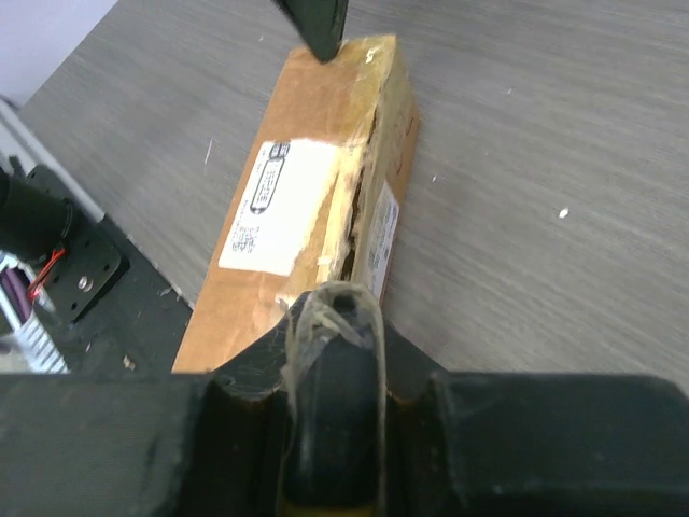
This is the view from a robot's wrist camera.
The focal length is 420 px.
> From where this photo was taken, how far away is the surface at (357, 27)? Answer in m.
0.355 m
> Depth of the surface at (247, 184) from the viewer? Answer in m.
0.230 m
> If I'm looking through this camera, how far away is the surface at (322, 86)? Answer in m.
0.239 m
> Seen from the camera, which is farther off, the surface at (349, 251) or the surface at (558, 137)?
The surface at (558, 137)
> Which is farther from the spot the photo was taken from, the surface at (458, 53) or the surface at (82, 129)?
The surface at (82, 129)
